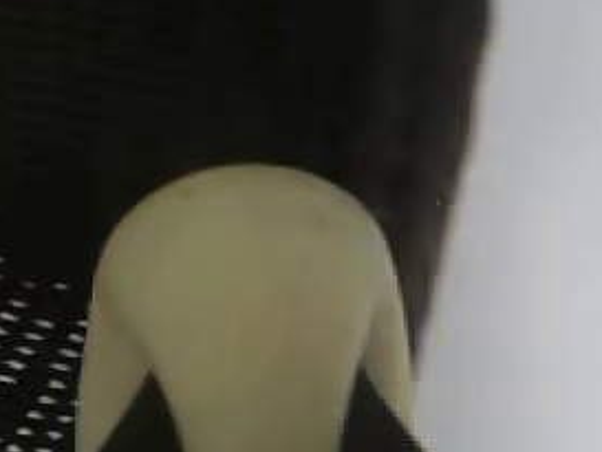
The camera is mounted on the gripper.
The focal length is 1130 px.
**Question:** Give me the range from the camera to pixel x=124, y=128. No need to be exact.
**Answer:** 0.31 m

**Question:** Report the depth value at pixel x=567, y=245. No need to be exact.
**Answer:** 0.29 m

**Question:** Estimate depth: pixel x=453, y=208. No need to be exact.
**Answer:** 0.29 m

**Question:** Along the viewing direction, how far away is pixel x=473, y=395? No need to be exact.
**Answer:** 0.30 m

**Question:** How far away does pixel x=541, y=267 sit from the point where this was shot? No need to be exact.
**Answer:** 0.29 m

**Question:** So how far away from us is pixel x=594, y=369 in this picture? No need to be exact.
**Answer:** 0.29 m

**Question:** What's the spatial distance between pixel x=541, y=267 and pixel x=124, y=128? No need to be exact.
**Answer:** 0.12 m

